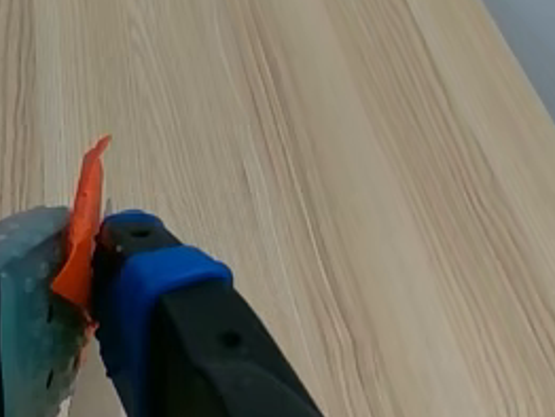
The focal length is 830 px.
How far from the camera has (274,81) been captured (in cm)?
64.5

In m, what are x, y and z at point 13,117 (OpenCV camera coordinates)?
(-0.188, -0.065, 0.577)

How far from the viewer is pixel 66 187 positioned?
21.42 inches

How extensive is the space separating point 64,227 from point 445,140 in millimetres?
542

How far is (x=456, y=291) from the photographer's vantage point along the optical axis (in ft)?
1.802

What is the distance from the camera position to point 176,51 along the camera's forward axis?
64.9 centimetres

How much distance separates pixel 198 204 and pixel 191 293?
0.456 metres

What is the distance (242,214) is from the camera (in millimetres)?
556

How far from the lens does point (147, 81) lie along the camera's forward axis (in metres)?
0.622

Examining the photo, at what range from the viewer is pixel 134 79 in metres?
0.621

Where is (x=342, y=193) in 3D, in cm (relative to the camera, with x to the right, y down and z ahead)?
(4.3, -1.0, 58.5)

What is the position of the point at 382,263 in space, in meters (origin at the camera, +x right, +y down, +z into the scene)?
(0.066, 0.036, 0.552)

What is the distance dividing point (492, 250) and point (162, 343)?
501 mm

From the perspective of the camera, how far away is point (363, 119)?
63.5cm

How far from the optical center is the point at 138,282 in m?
0.103

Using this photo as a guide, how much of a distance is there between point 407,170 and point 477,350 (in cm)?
14.6

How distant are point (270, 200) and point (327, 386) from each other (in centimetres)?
14.0
